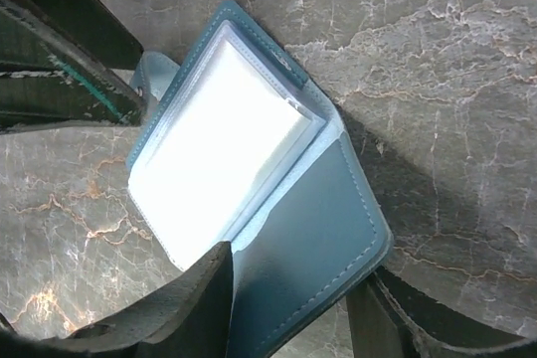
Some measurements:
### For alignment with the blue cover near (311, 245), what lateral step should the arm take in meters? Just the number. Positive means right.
0.007

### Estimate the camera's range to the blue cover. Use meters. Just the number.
0.125

